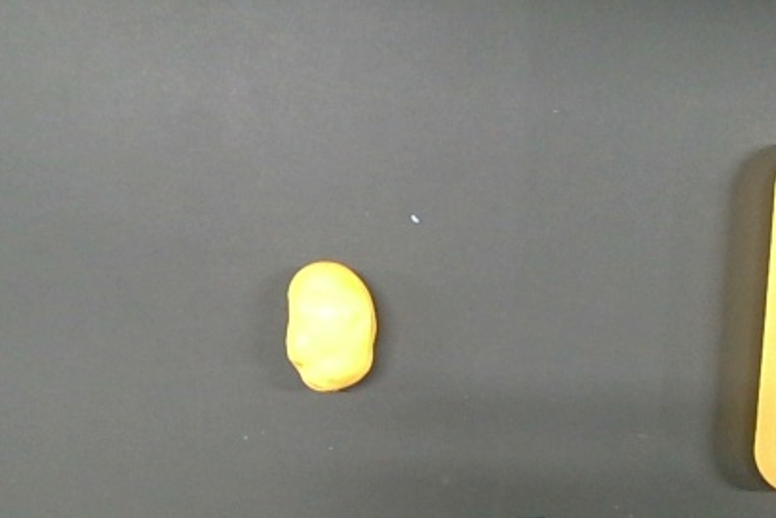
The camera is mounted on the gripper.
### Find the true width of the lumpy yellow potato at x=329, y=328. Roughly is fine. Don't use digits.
Six centimetres

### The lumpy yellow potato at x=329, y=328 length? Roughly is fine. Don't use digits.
Nine centimetres

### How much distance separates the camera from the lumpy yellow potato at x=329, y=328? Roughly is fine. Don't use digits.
Fifty-one centimetres

